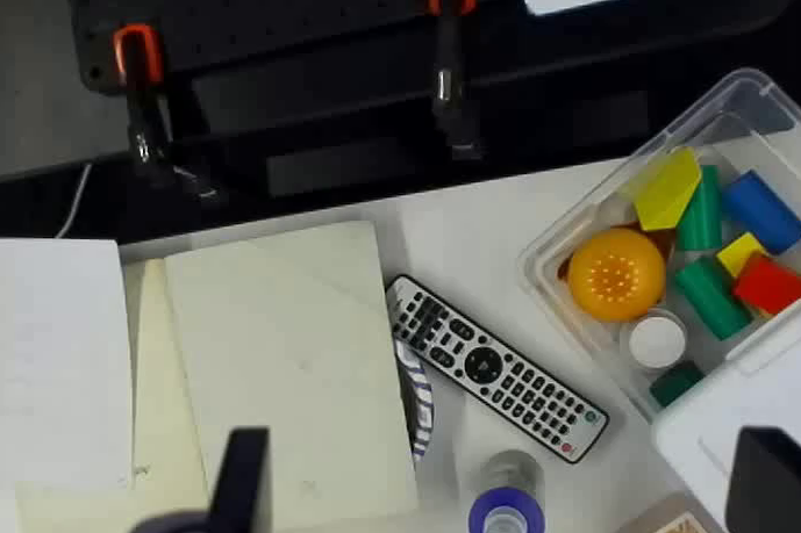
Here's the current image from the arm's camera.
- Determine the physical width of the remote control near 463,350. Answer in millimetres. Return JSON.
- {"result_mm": 47}
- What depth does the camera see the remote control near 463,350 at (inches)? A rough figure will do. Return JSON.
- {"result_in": 27}
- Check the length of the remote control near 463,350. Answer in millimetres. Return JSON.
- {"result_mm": 200}
